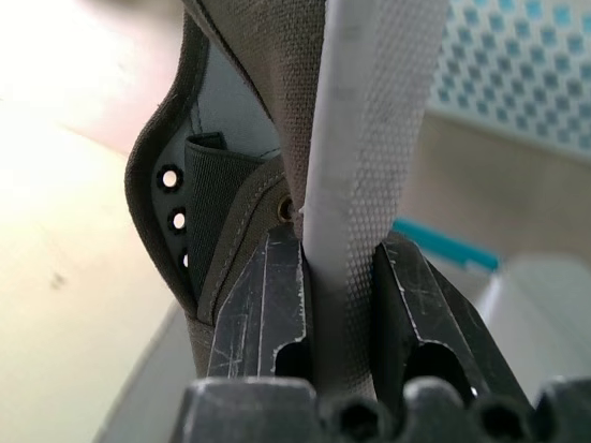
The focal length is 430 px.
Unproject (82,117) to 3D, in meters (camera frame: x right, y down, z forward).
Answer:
(-0.172, -0.084, 0.342)

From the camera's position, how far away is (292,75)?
0.248 feet

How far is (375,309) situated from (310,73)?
0.138 ft

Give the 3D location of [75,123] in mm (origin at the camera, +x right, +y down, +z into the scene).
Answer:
(-176, -78, 339)

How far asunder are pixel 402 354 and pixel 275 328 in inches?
0.75

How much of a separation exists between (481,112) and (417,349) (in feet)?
0.94

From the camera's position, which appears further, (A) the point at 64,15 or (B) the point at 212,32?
(A) the point at 64,15

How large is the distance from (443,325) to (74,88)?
15.04 inches

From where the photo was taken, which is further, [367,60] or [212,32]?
[212,32]

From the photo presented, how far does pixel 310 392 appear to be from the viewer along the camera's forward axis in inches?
1.98

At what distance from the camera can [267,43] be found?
7.9 centimetres

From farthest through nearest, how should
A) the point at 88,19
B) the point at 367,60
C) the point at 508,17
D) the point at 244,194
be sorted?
the point at 88,19
the point at 508,17
the point at 244,194
the point at 367,60

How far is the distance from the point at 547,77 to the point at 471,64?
46 millimetres

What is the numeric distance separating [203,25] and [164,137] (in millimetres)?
39

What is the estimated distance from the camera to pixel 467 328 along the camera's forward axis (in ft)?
0.20

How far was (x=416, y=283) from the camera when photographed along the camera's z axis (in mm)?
67

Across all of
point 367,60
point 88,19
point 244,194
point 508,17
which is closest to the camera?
point 367,60

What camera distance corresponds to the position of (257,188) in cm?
11.5

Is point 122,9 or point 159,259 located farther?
point 122,9

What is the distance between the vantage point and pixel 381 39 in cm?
6.1

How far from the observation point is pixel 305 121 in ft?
0.25

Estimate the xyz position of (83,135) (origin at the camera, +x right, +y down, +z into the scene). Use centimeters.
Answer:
(-16.7, -6.8, 33.4)

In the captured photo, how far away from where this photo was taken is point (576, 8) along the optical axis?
21.3 cm
